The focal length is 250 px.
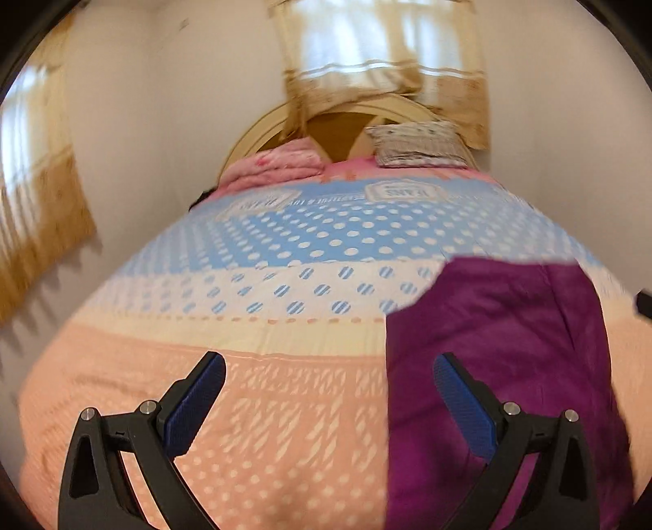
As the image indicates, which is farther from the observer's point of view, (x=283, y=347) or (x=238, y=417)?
(x=283, y=347)

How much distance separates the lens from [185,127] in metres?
1.575

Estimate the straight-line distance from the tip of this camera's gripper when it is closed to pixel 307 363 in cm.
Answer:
19.3

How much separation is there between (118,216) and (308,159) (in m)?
1.430

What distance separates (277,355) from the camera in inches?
12.83

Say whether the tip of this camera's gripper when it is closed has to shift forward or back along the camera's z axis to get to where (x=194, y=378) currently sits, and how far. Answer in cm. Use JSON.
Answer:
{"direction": "back", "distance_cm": 4.8}

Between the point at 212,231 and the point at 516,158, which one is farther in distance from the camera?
the point at 516,158

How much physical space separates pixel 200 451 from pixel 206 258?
0.505 meters

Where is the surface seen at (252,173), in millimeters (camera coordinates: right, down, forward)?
(-411, -588, 1246)

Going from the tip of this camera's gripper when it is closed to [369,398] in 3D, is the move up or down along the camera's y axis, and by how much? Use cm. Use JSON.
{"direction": "down", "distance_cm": 9.3}

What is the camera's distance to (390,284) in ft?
1.375

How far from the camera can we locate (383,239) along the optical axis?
0.562 meters

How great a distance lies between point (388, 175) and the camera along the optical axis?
1.111 metres

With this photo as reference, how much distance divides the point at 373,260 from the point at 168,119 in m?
2.270

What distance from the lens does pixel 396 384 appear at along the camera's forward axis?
23.9 cm

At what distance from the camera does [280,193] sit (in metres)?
1.027

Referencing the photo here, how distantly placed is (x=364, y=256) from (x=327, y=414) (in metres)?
0.335

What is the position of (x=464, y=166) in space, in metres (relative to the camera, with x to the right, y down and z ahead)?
(0.792, -0.664, 1.200)

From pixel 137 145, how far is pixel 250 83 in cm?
100.3

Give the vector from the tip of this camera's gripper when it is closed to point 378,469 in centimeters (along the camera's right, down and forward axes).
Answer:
(4.7, 13.7, 5.1)

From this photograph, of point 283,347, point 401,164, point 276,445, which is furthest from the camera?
point 401,164

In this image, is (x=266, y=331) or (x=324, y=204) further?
(x=324, y=204)

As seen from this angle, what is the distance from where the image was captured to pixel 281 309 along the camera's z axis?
15.84 inches

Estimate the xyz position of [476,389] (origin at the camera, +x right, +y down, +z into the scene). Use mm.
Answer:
(54, 39, 74)

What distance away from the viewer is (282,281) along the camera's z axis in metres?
0.470

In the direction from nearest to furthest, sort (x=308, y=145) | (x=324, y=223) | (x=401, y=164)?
(x=324, y=223), (x=401, y=164), (x=308, y=145)

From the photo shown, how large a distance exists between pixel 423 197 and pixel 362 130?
3.169 feet
